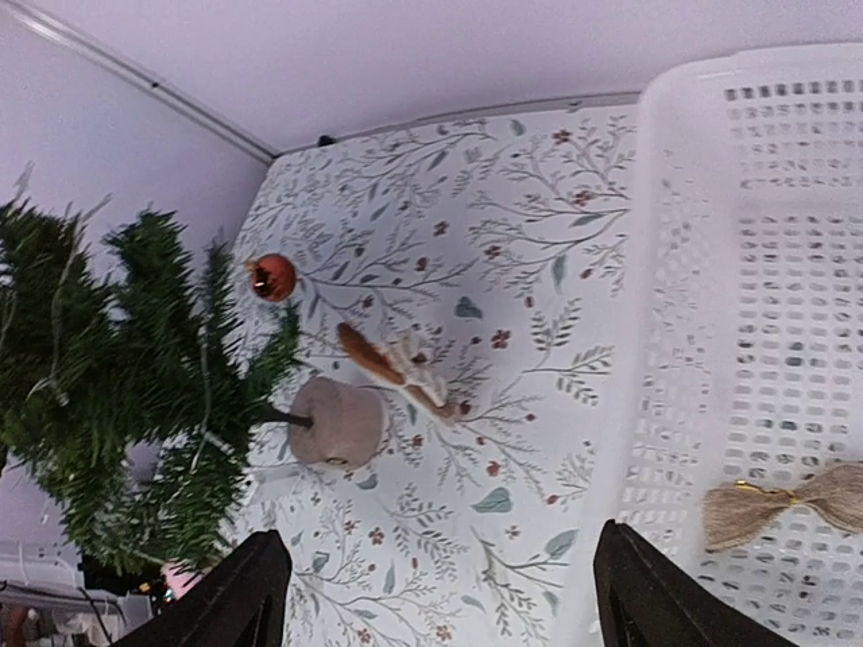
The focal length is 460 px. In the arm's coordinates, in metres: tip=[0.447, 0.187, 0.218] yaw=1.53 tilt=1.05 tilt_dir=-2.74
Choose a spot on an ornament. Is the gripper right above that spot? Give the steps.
Ornament: at (274, 275)
Where the gripper would land: (644, 522)
Gap right in the image ≈ -0.268 m
Gap up in the image ≈ 0.231 m
Image right, in the arm's axes = (cos(yaw), sin(yaw)) = (cos(1.53), sin(1.53)) = (0.041, 0.999)
Image up, in the arm's axes = (-sin(yaw), cos(yaw)) = (-0.999, 0.041)
Move = gap right × image right + gap up × image up = -0.268 × (0.041, 0.999) + 0.231 × (-0.999, 0.041) = (-0.242, -0.258) m
Target = tip + move = (0.447, 0.187) + (-0.242, -0.258) = (0.205, -0.071) m
Length of the move = √((-0.242)² + (-0.258)²) = 0.354 m
Lined up (within 0.02 m)? 0.354 ≥ 0.02, so no
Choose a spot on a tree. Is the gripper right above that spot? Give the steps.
Tree: at (115, 363)
Where the gripper would land: (644, 522)
Gap right in the image ≈ -0.186 m
Gap up in the image ≈ 0.079 m
Image right, in the arm's axes = (cos(yaw), sin(yaw)) = (cos(1.53), sin(1.53)) = (0.041, 0.999)
Image up, in the arm's axes = (-sin(yaw), cos(yaw)) = (-0.999, 0.041)
Move = gap right × image right + gap up × image up = -0.186 × (0.041, 0.999) + 0.079 × (-0.999, 0.041) = (-0.087, -0.183) m
Target = tip + move = (0.447, 0.187) + (-0.087, -0.183) = (0.360, 0.004) m
Length of the move = √((-0.087)² + (-0.183)²) = 0.203 m
Lined up (within 0.02 m)? 0.203 ≥ 0.02, so no
